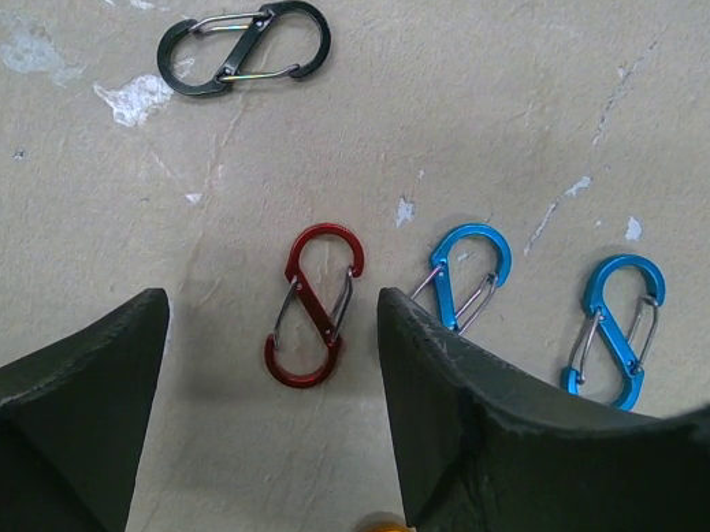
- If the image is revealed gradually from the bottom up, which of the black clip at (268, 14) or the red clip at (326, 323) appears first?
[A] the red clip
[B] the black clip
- A
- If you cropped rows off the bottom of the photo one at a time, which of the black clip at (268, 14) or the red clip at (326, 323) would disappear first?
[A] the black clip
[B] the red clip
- B
